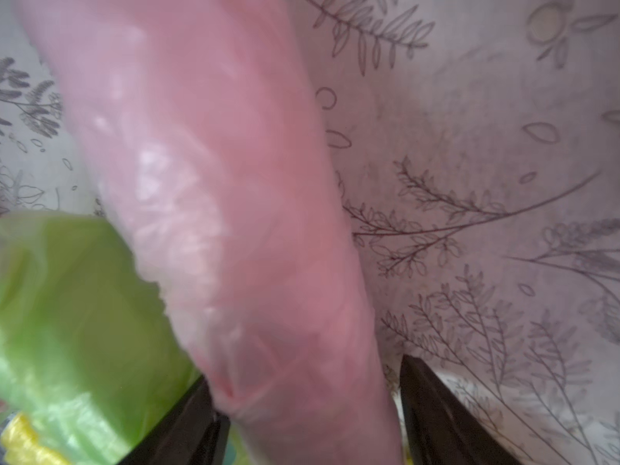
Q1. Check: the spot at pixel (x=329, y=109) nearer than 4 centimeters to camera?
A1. No.

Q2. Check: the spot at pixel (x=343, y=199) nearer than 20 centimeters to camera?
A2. Yes.

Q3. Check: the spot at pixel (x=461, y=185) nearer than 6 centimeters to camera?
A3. No.

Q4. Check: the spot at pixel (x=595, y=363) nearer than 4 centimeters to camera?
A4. No.

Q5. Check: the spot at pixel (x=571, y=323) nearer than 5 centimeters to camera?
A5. No.

